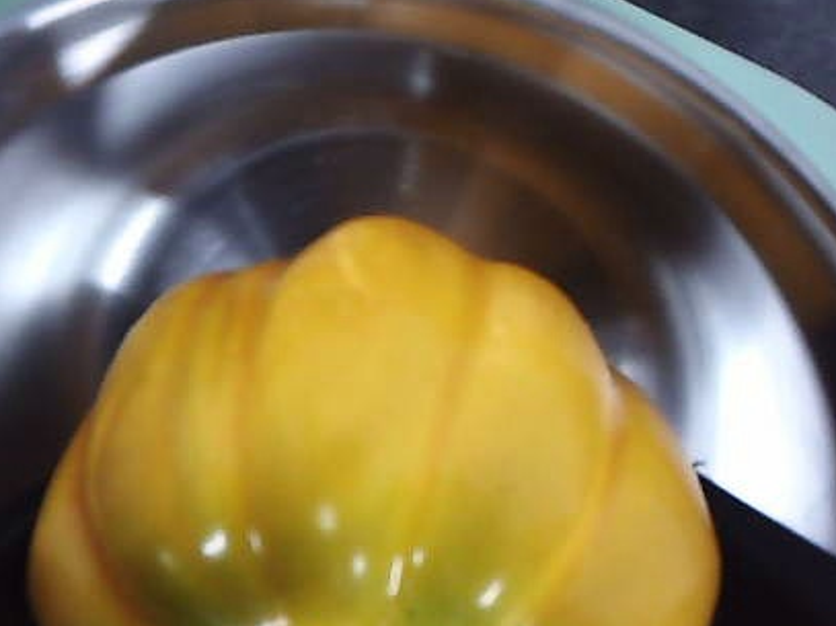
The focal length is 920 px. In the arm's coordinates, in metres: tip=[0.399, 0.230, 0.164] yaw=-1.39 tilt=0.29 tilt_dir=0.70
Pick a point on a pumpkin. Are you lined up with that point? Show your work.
Pumpkin: pixel (374, 499)
Going straight down, the gripper lands at: (377, 502)
Offset right in the image ≈ 0.005 m
Offset up in the image ≈ 0.017 m
Image right, in the arm's axes = (cos(yaw), sin(yaw)) = (cos(-1.39), sin(-1.39)) = (0.180, -0.984)
Image up, in the arm's axes = (-sin(yaw), cos(yaw)) = (0.984, 0.180)
Move = offset right · image right + offset up · image up = 0.005 · (0.180, -0.984) + 0.017 · (0.984, 0.180) = (0.018, -0.002) m
Target = tip + move = (0.399, 0.230) + (0.018, -0.002) = (0.417, 0.228) m
Distance to move = √(0.018² + (-0.002)²) = 0.018 m
Lined up (within 0.02 m)? 0.018 < 0.02, so yes
